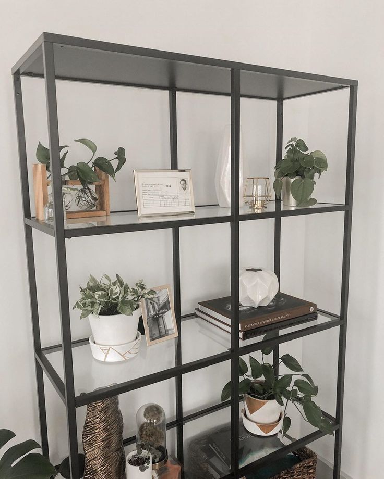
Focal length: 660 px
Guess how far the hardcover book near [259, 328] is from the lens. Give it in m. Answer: 2.03 m
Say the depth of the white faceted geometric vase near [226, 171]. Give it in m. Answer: 2.09 m
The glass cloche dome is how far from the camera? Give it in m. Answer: 2.05 m
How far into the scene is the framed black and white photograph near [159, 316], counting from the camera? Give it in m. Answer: 1.99 m
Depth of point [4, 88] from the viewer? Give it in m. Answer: 1.87 m
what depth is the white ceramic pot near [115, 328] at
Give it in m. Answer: 1.82 m
